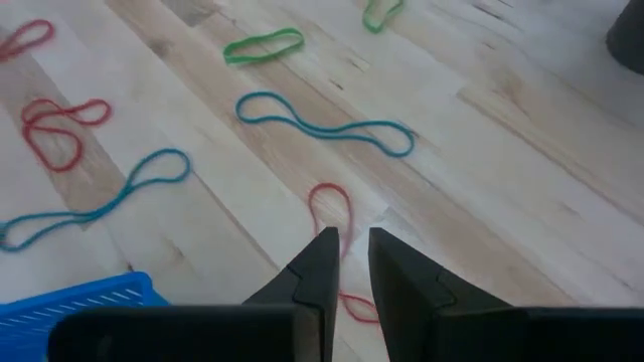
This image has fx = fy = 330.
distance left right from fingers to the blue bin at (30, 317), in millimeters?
Around 172mm left.
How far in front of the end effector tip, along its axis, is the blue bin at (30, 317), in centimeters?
The blue bin at (30, 317) is 4.5cm ahead.
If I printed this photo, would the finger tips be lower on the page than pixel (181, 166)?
Yes.
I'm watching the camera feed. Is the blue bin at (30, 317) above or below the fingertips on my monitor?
The blue bin at (30, 317) appears below the fingertips in the photo.
